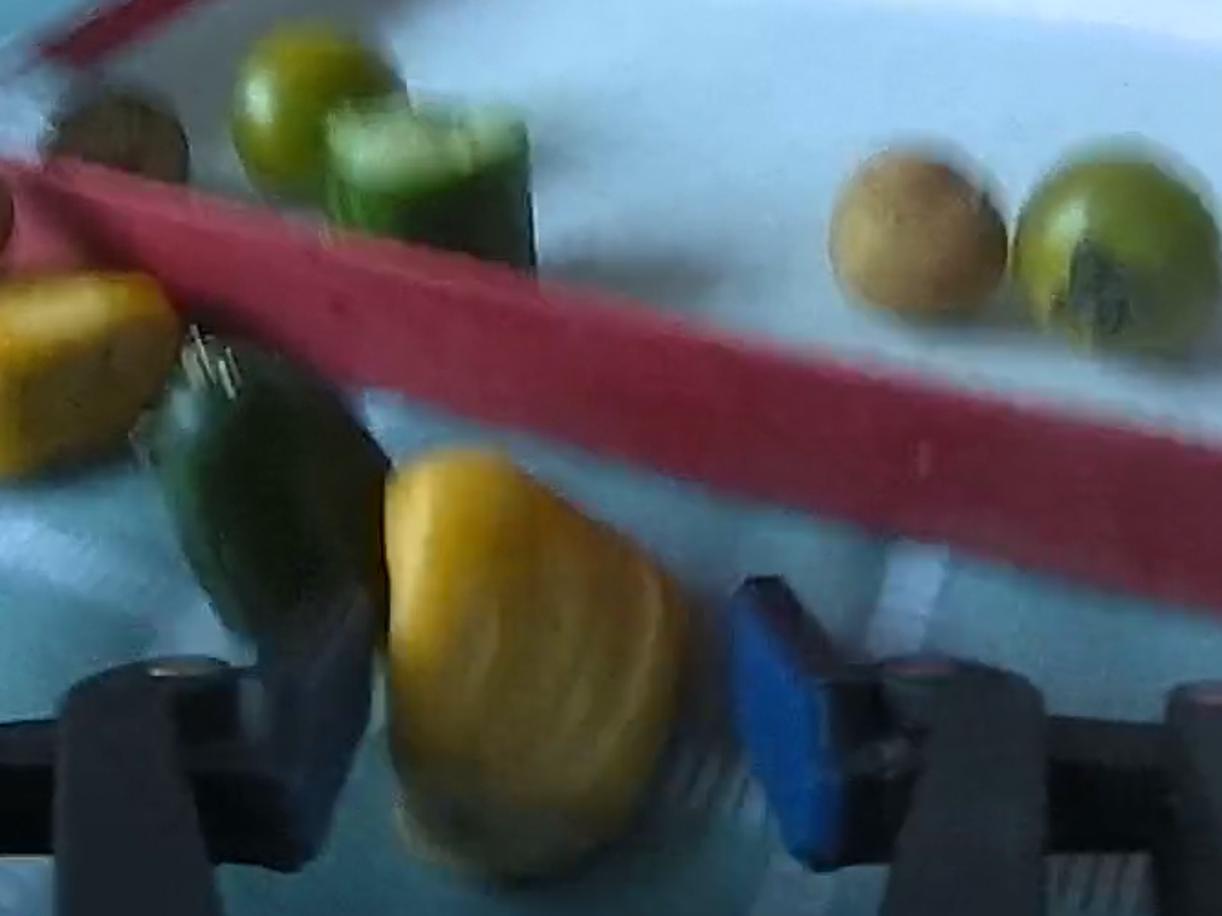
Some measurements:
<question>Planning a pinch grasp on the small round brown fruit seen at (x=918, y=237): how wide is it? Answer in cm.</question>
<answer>2.9</answer>
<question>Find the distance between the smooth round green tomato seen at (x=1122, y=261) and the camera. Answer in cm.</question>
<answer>19.0</answer>
